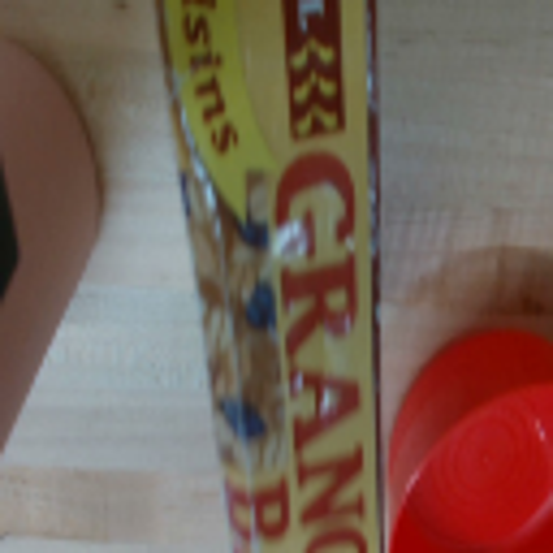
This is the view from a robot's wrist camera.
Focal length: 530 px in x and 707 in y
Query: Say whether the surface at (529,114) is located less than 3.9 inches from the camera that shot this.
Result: no
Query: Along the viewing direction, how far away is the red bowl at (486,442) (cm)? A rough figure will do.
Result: 24 centimetres
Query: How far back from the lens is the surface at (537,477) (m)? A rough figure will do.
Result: 0.24 metres
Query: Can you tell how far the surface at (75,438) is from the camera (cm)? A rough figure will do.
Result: 24 centimetres
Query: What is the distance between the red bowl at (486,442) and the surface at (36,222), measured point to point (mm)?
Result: 191 millimetres
